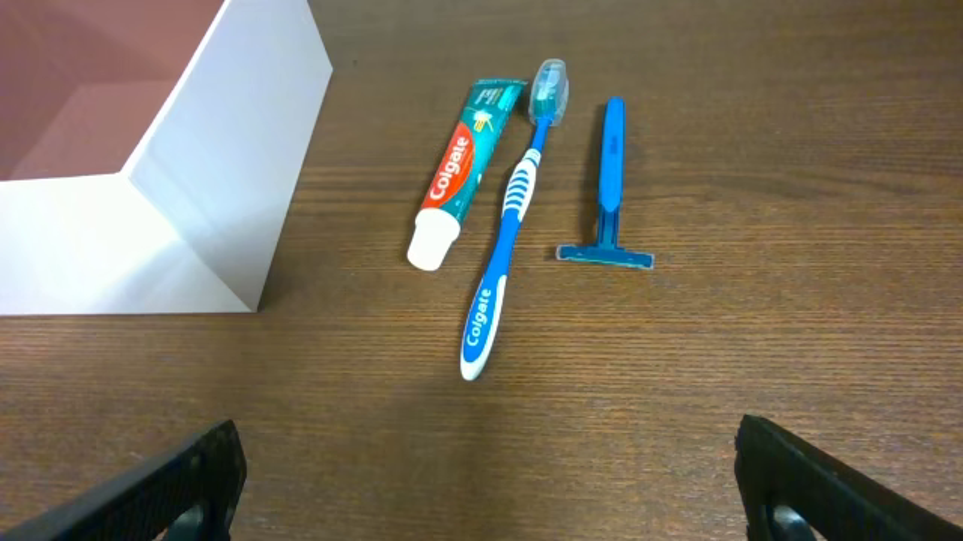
<question>Estimate the left/right move needed to align the gripper with the toothbrush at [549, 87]. Give it in millimeters. A rough figure will do. Leave out the unit. Count left as positive.</question>
<answer>-39</answer>
<question>You're trying to reach the toothpaste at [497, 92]. Move left or right?</question>
<answer>right</answer>
<question>Question for the scene: gripper goes 100 millimeters ahead in its facing direction — is the toothpaste still beyond it? True or false?</question>
<answer>true</answer>
